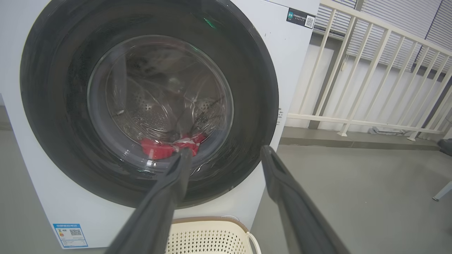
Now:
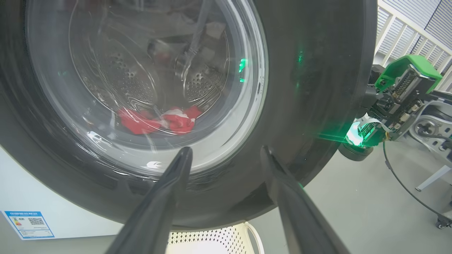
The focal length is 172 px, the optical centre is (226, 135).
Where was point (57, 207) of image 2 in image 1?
[92, 219]
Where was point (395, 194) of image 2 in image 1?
[409, 206]
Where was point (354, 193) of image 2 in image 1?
[363, 205]
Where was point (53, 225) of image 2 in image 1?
[87, 236]
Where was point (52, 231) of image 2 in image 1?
[86, 241]
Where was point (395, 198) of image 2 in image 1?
[409, 209]
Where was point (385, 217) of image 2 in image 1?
[397, 229]
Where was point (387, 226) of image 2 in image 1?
[398, 238]
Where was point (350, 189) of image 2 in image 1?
[359, 202]
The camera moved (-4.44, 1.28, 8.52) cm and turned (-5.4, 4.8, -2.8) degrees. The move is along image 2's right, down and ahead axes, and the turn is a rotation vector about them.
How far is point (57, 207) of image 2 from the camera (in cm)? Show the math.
In image 1: (92, 219)
Lens distortion: too large to triangulate
Depth by eye ≈ 35.5 cm
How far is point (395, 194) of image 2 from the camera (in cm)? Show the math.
In image 1: (409, 206)
Lens distortion: too large to triangulate
Depth by eye ≈ 97.2 cm
